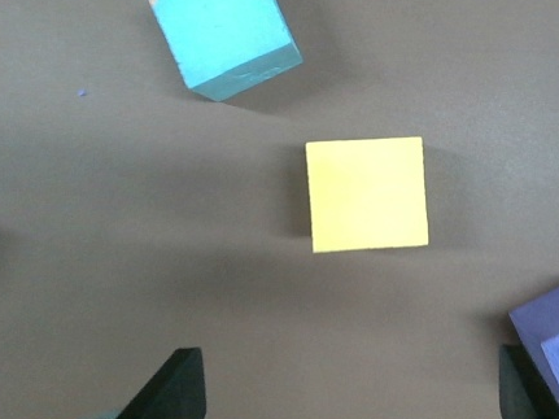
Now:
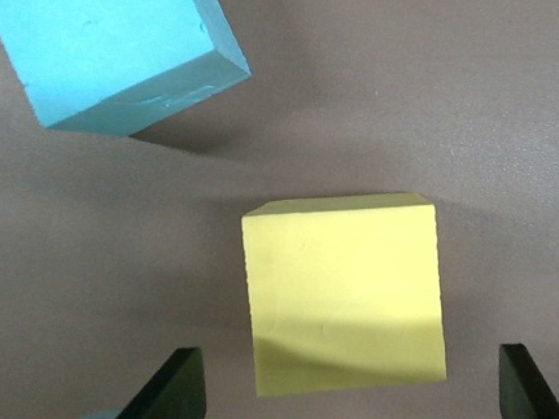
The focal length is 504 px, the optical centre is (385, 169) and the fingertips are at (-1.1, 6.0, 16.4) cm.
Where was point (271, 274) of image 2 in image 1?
[323, 177]
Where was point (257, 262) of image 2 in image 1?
[315, 169]
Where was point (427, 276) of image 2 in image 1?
[416, 182]
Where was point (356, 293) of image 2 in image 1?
[373, 190]
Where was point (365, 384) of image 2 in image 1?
[378, 245]
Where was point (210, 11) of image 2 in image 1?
[283, 19]
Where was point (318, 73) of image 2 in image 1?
[347, 61]
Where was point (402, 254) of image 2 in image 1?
[402, 166]
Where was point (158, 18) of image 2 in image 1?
[258, 24]
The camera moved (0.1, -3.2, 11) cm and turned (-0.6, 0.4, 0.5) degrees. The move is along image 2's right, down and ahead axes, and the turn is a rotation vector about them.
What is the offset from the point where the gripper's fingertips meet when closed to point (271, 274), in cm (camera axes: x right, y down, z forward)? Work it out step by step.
Same point in image 1: (323, 177)
Lens distortion: small
Corrected for the turn = (323, 177) rotated by (0.6, -0.4, -0.5) degrees = (319, 172)
Disparity in y = 172 - 274 = -102 px
Pixels from centre = 172 - 169 = 3 px
Depth = (focal length * move down - pixels from centre * move ahead) / disparity = (504 * (-3.2) - 3 * 11) / (-102) = (-1612.8 - 33) / (-102) = -1645.8 / (-102) = 16.1 cm
Right of the camera = (x - centre x) * depth / focal length = (271 - 385) * 16.1 / 504 = -3.6 cm
Down from the camera = (y - centre y) * depth / focal length = (274 - 169) * 16.1 / 504 = 3.4 cm
Offset = (right, down, depth) - fingertips = (-3.6, 3.4, 16.1) - (-1.1, 6.0, 16.4) = (-2.5, -2.6, -0.3) cm
Would closing now pinch that exact spot? no
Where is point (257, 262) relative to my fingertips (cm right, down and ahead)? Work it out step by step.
Same point in image 1: (315, 169)
Lens distortion: small
Corrected for the turn = (315, 169) rotated by (0.6, -0.4, -0.5) degrees = (311, 164)
Disparity in y = 164 - 262 = -98 px
Pixels from centre = 164 - 169 = -5 px
Depth = (focal length * move down - pixels from centre * move ahead) / disparity = (504 * (-3.2) - (-5) * 11) / (-98) = (-1612.8 - (-55)) / (-98) = -1557.8 / (-98) = 15.9 cm
Right of the camera = (x - centre x) * depth / focal length = (257 - 385) * 15.9 / 504 = -4.0 cm
Down from the camera = (y - centre y) * depth / focal length = (262 - 169) * 15.9 / 504 = 2.9 cm
Offset = (right, down, depth) - fingertips = (-4.0, 2.9, 15.9) - (-1.1, 6.0, 16.4) = (-2.9, -3.1, -0.5) cm
Would closing now pinch that exact spot? no
